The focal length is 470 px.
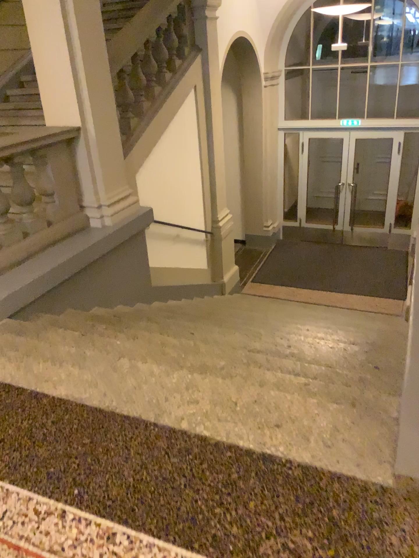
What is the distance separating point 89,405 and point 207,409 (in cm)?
52

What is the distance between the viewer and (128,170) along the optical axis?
4.51 meters

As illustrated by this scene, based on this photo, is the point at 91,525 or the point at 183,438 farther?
the point at 183,438

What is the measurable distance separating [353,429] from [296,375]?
682mm

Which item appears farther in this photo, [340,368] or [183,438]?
[340,368]

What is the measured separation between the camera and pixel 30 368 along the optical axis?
2.34m

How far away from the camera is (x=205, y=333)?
134 inches

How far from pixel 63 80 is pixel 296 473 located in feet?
11.6

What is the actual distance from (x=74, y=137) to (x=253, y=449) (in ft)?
10.1

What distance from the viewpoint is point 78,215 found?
4191 mm

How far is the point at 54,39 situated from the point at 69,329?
245cm

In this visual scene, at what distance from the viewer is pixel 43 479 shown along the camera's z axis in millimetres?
1716

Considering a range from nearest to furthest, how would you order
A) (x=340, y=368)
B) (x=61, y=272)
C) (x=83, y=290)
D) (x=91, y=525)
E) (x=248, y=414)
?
(x=91, y=525)
(x=248, y=414)
(x=340, y=368)
(x=61, y=272)
(x=83, y=290)

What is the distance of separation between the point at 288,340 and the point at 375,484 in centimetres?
187

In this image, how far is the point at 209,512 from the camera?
1552 mm

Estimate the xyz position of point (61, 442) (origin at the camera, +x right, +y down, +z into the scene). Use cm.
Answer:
(-59, 68, 188)

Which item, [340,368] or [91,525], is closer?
[91,525]

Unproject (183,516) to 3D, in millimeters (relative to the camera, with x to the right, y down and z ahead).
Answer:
(-84, 810, 1545)

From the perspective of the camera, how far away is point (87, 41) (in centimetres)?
382

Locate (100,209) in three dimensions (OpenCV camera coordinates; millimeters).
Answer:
(-1008, -594, 4336)

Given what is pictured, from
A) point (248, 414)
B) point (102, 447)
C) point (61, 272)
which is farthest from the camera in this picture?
point (61, 272)

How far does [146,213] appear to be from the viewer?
177 inches

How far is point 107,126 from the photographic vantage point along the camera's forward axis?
422 centimetres
